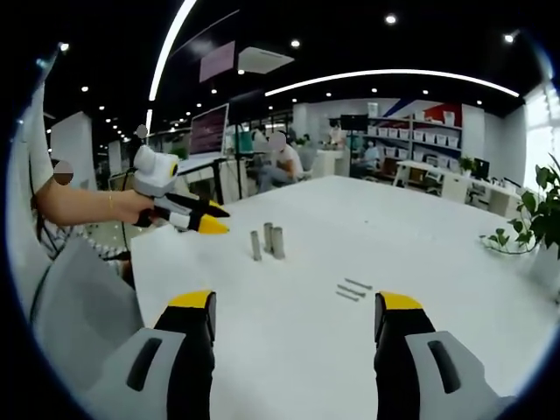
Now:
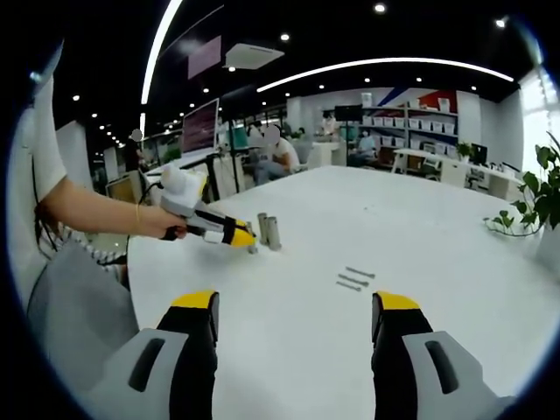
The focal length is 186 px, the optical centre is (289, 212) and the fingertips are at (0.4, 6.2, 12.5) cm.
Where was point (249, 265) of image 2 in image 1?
[253, 271]
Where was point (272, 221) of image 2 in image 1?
[278, 232]
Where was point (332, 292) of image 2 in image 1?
[331, 302]
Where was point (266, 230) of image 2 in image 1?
[271, 239]
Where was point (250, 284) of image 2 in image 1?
[252, 290]
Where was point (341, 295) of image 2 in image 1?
[340, 305]
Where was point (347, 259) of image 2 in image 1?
[347, 270]
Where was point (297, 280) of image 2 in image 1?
[299, 288]
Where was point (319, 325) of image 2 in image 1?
[319, 331]
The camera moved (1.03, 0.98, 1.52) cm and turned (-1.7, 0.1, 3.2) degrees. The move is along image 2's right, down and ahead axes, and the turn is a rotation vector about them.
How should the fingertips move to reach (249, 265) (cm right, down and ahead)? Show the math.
Match in image 1: (253, 271)
Lens distortion: small
With the camera's turn undone = (253, 271) rotated by (1.7, -0.1, -3.2) degrees = (256, 267)
Shift in x = 256 - 249 = 7 px, too small to triangulate
Depth by eye ≈ 31.8 cm
Right of the camera ≈ -7.1 cm
Down from the camera ≈ 9.4 cm
From the fingertips = (right, down, depth) - fingertips = (-7.1, 9.4, 31.8) - (0.4, 6.2, 12.5) = (-7.5, 3.2, 19.3) cm
Is that point where the fingertips would close? no
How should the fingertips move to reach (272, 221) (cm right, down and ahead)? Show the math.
Match in image 1: (278, 232)
Lens distortion: small
With the camera's turn undone = (278, 232) rotated by (1.7, -0.1, -3.2) degrees = (279, 227)
Shift in x = 279 - 272 = 7 px, too small to triangulate
Depth by eye ≈ 33.5 cm
Right of the camera = (x - centre x) · depth / focal length = (272 - 289) · 33.5 / 186 = -3.1 cm
Down from the camera = (y - centre y) · depth / focal length = (221 - 212) · 33.5 / 186 = 1.6 cm
From the fingertips = (right, down, depth) - fingertips = (-3.1, 1.6, 33.5) - (0.4, 6.2, 12.5) = (-3.5, -4.6, 21.0) cm
Is that point where the fingertips would close? no
